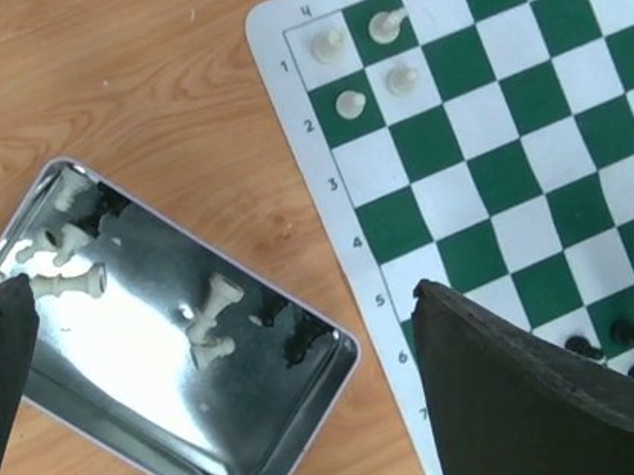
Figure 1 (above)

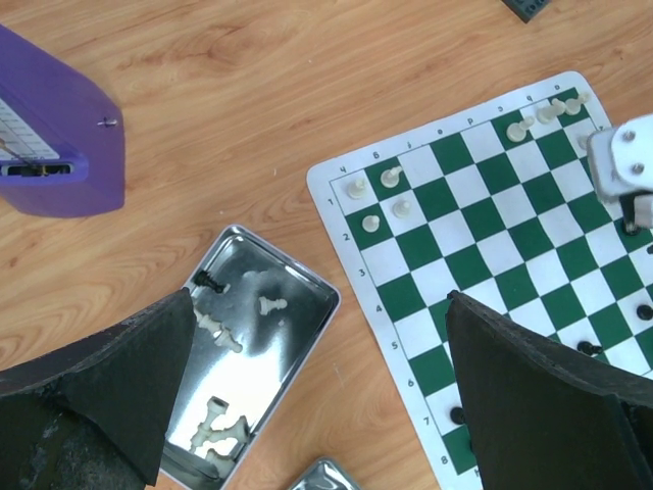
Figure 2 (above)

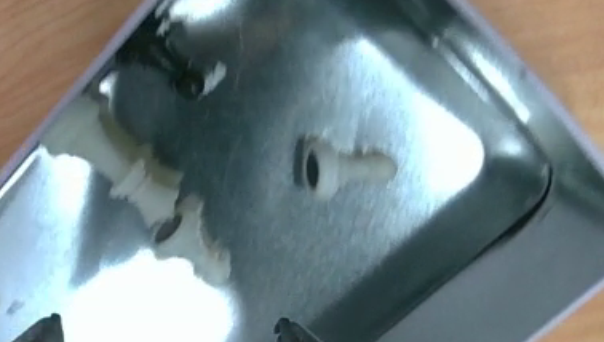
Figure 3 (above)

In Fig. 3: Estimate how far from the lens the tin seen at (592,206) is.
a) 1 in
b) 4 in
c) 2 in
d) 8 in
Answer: d)
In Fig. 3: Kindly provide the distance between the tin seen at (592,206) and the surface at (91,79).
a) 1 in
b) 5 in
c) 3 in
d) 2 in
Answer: b)
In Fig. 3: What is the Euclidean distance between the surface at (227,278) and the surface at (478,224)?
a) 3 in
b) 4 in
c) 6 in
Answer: a)
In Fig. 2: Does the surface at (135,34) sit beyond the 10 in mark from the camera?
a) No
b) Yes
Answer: b)
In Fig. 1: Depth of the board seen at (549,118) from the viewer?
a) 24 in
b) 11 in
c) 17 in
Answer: c)
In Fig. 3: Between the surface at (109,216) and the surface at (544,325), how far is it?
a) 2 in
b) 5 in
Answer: b)
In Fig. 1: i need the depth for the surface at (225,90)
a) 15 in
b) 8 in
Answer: a)
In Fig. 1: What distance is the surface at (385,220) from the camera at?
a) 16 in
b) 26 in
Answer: a)
